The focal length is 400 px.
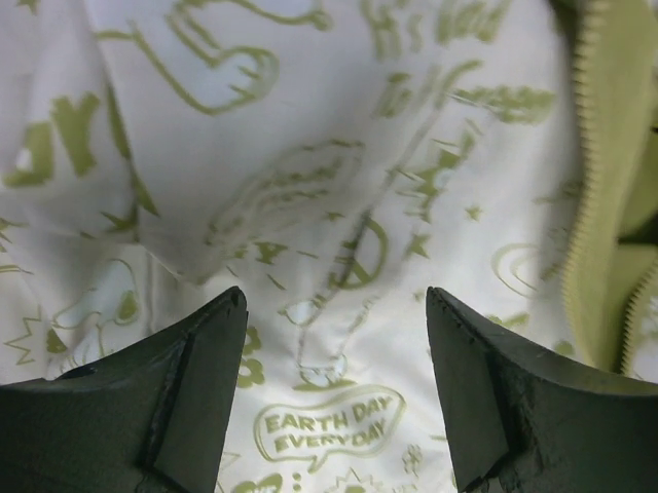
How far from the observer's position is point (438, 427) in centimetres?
21.0

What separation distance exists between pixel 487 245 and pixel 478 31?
8.7 cm

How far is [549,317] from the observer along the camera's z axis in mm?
199

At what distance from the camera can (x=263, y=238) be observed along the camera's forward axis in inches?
5.48

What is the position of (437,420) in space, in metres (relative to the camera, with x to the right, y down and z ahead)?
(0.054, 0.090, 0.207)

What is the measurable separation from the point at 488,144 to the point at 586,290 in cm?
8.4

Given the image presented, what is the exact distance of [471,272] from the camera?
17.0 cm

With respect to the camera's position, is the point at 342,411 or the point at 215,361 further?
the point at 342,411

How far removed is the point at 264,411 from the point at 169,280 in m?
0.076

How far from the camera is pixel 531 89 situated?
0.383 feet

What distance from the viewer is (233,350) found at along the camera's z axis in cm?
13.1

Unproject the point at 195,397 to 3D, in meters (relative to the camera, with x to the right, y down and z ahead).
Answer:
(-0.034, 0.037, 0.097)

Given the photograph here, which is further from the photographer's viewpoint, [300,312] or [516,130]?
[300,312]

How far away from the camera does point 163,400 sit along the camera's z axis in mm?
80

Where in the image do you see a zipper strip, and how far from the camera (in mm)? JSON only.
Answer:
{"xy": [601, 154], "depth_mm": 124}

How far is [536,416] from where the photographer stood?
0.067 m

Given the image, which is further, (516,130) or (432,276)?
(432,276)

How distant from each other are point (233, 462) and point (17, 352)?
0.331 feet
